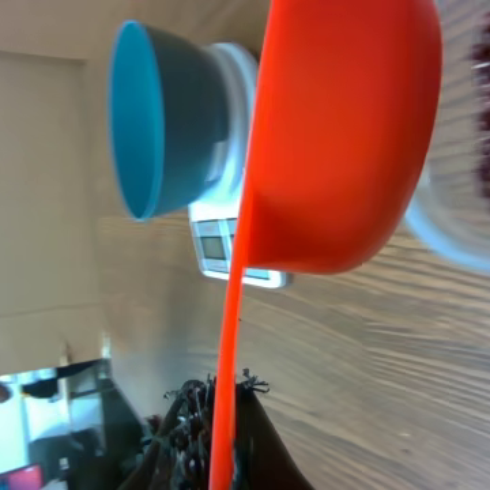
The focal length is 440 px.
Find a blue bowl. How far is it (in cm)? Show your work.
Position in the image: (169, 120)
Edges: (168, 33), (168, 211)
Size in the image = 211 − 33 = 178 px
Real size ≈ 13.4 cm
Depth = focal length × real size / size in the image = 440 × 13.4 / 178 = 33.1 cm
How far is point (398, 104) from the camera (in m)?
0.09
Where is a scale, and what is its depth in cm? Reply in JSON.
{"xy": [214, 210], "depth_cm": 43.5}
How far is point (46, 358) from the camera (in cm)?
111.7
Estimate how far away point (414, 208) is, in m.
0.16
